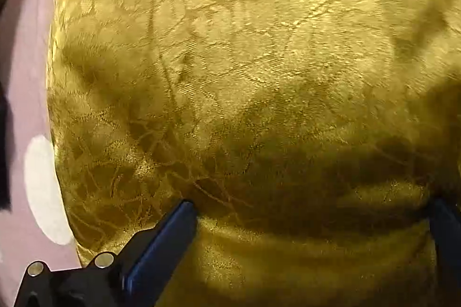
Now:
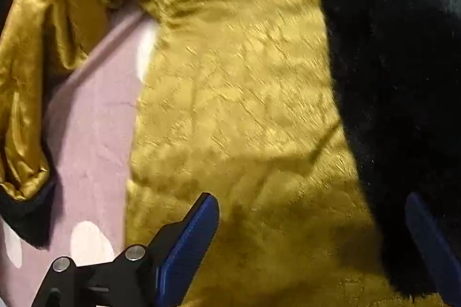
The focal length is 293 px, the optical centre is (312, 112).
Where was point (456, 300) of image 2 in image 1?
on the gripper
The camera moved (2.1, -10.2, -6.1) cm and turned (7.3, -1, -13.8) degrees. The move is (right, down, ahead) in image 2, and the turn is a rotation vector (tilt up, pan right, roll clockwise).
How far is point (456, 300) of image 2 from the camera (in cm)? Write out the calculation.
Match in image 1: it moves with the camera, so can't triangulate
Depth by eye ≈ 6.3 cm
